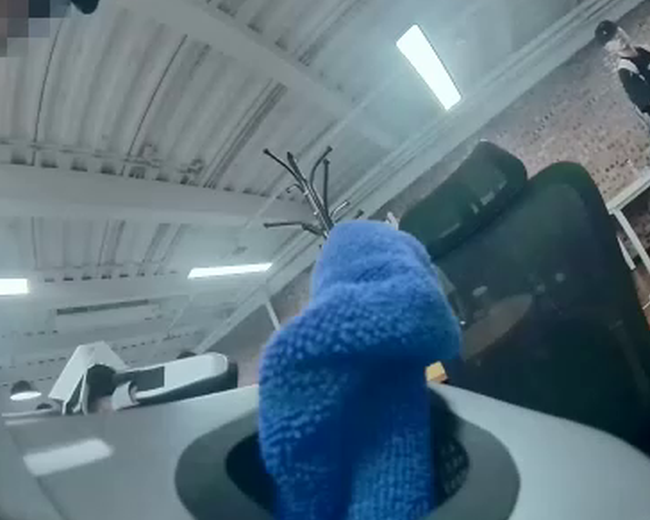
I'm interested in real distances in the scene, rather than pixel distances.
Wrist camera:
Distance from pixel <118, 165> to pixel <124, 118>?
Roughly 45 centimetres
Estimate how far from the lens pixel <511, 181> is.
Roughly 44 centimetres
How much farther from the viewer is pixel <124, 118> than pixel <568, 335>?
Roughly 117 centimetres
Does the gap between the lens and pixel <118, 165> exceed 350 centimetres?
No
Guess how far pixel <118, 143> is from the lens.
Roughly 168 centimetres
